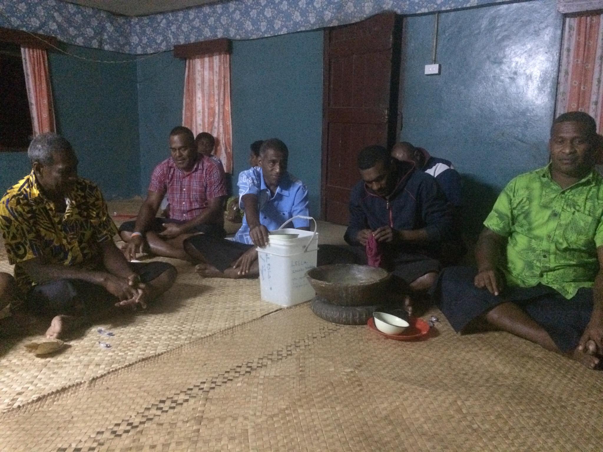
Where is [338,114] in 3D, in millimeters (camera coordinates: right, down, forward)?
(388, -1158, 4988)

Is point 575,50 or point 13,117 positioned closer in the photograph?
point 575,50

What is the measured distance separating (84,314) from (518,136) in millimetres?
3450

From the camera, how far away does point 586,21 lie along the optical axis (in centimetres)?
347

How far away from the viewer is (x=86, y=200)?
7.75ft

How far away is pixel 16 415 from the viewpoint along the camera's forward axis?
5.20ft

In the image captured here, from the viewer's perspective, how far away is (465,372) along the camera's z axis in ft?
6.27

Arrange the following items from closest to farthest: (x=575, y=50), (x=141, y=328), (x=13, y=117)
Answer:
1. (x=141, y=328)
2. (x=575, y=50)
3. (x=13, y=117)

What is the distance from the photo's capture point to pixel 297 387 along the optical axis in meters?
1.76

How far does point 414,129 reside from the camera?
453 cm

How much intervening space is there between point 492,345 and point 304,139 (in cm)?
373

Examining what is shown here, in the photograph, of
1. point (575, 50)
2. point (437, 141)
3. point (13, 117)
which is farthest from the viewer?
point (13, 117)

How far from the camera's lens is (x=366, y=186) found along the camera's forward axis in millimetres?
2811

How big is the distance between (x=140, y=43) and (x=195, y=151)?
4182 millimetres

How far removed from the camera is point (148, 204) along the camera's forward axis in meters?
3.52

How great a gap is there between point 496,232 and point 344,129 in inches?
113

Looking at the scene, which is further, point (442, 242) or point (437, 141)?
point (437, 141)

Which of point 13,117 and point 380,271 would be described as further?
point 13,117

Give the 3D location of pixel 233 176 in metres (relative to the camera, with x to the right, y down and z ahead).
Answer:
(-0.90, -0.66, 6.32)

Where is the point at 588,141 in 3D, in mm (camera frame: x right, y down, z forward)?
(1226, -363, 2045)

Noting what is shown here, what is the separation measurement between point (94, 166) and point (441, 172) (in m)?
4.95

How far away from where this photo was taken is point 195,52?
6172 mm

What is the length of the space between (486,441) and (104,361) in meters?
1.47
